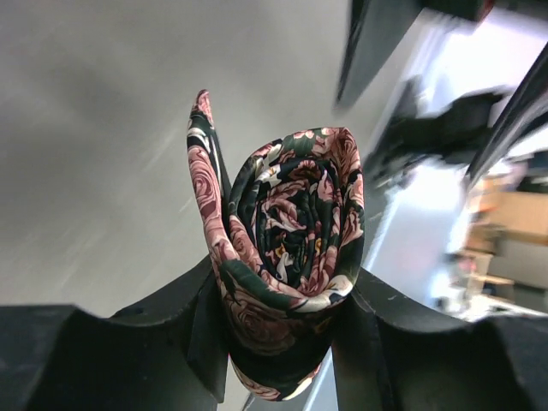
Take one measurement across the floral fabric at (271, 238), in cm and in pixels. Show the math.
Physical size ≈ 4.7 cm
Opposite edges: (210, 252), (363, 218)
Apparent size = √((363 - 210)² + (252 - 218)²) = 157 px
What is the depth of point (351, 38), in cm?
17.9
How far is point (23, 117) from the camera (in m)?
0.178
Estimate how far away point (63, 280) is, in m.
0.203
